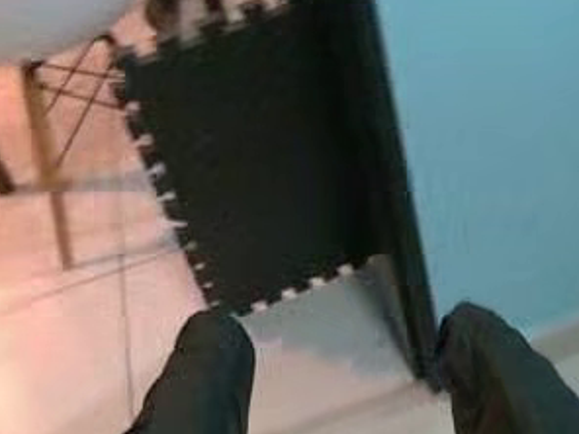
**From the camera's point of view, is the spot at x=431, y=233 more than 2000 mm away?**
Nope

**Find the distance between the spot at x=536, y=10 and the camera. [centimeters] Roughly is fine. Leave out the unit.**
77

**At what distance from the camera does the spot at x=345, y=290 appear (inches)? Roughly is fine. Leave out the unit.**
49

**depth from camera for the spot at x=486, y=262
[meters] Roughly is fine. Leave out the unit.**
0.95

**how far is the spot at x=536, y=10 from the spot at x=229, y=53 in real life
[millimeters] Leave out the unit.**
360

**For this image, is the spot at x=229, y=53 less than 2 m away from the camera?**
Yep

